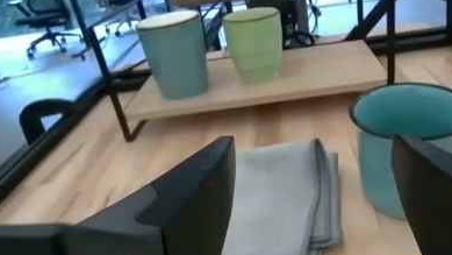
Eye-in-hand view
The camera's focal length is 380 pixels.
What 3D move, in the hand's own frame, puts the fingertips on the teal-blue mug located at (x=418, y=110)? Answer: right: 13.5 cm, down: 10.1 cm, forward: 26.0 cm
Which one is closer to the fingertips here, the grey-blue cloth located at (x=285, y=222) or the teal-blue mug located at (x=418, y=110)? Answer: grey-blue cloth
